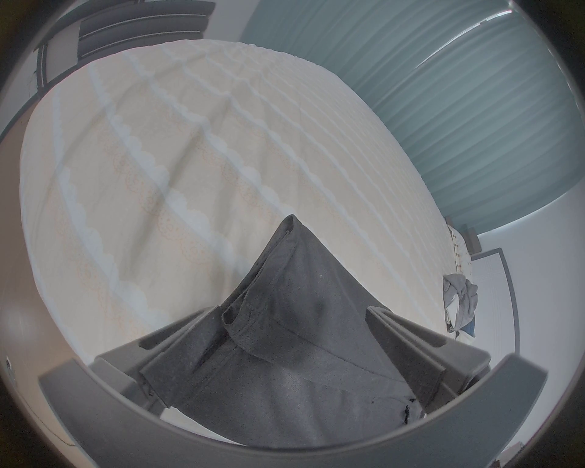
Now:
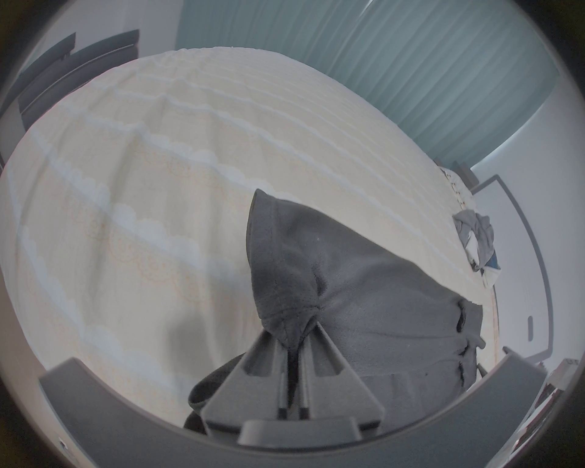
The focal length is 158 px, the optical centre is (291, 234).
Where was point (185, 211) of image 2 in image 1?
[228, 215]
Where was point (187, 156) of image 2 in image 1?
[238, 167]
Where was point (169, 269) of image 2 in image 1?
[206, 257]
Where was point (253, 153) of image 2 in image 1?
[290, 181]
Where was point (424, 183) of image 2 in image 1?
[426, 240]
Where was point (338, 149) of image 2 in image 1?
[357, 194]
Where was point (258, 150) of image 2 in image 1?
[295, 179]
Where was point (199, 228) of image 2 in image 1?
[236, 232]
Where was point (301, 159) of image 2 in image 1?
[325, 196]
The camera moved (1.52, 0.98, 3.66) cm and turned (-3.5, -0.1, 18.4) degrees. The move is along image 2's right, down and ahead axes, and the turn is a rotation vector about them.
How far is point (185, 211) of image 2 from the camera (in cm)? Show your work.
Match in image 1: (228, 215)
Lens distortion: too large to triangulate
Estimated depth ≈ 9.9 cm
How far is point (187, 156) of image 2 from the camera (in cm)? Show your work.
Match in image 1: (238, 167)
Lens distortion: too large to triangulate
Estimated depth ≈ 11.6 cm
